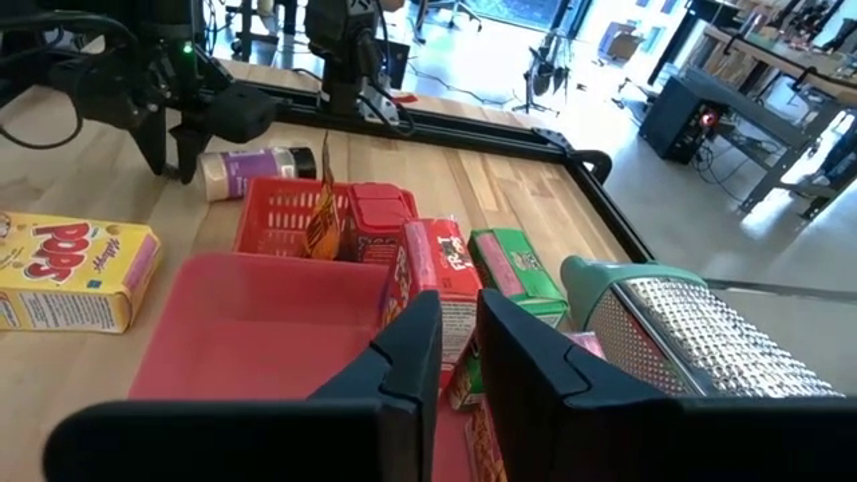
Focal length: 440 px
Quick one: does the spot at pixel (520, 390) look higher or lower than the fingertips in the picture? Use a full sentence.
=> In the picture, the spot at pixel (520, 390) appears lower than the fingertips.
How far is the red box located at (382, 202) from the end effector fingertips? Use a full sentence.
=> The separation between the fingertips and the red box located at (382, 202) measures 25.8 cm.
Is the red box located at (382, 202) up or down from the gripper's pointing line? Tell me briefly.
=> Move down.
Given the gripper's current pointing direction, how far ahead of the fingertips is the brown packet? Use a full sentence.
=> Ignoring sideways offset, the brown packet is ahead of the fingertips along the gripper's pointing direction by 23.7 cm.
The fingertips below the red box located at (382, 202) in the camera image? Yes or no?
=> Yes.
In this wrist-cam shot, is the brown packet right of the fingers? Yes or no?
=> No
